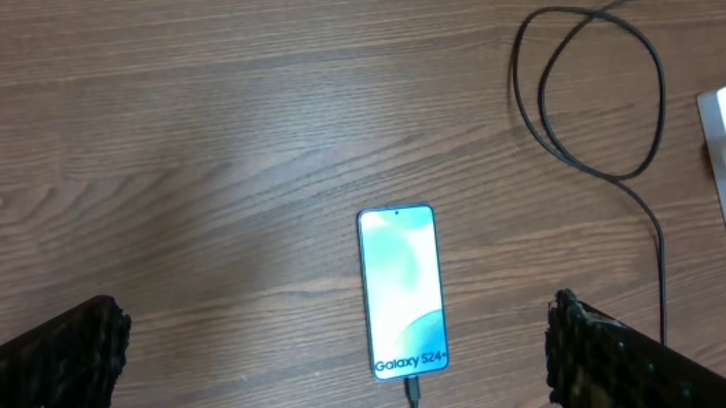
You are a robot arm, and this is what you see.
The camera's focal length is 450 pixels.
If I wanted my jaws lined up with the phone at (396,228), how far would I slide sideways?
right by 5.3 cm

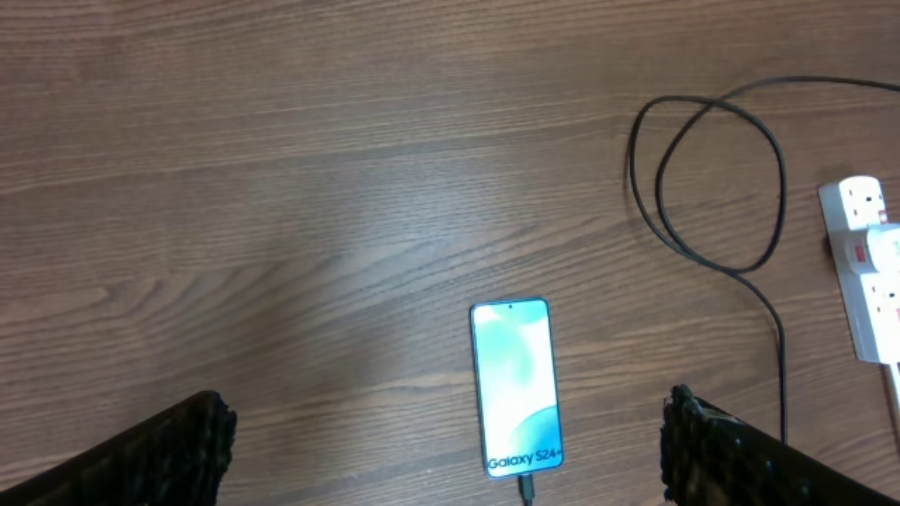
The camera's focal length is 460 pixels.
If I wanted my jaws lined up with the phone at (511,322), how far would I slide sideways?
right by 5.5 cm

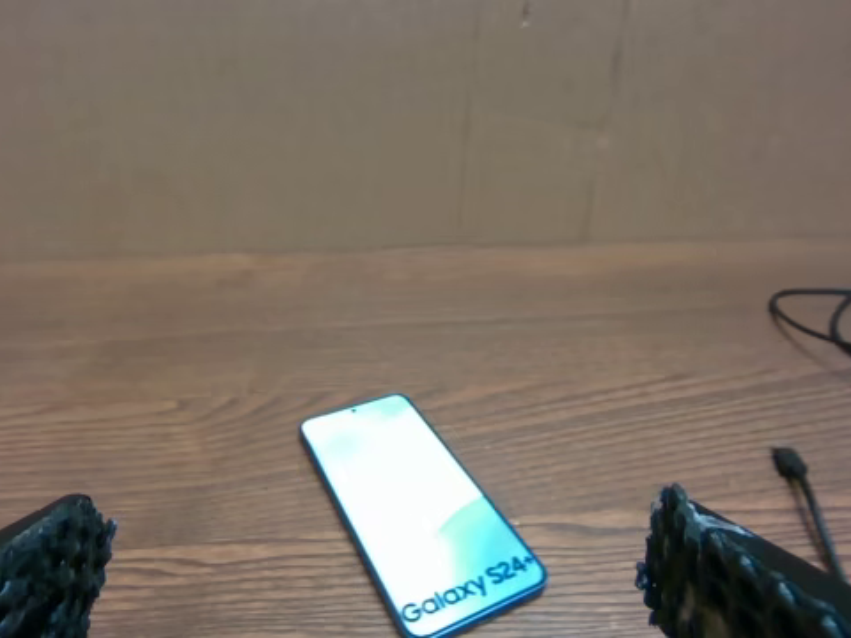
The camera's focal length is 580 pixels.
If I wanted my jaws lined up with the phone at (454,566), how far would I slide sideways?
right by 3.5 cm

